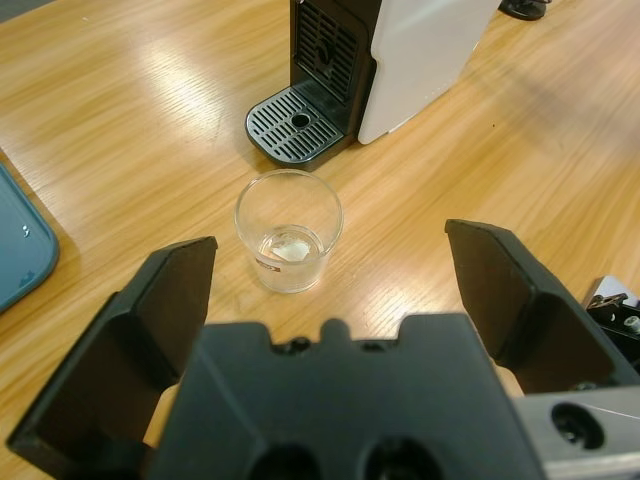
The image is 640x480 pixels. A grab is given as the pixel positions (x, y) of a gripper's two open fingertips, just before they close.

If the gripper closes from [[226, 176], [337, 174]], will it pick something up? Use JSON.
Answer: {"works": false, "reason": "slips"}

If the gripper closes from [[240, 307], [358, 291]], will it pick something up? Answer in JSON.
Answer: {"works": false, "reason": "slips"}

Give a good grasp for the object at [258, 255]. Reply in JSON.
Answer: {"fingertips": [[229, 223], [348, 226]]}

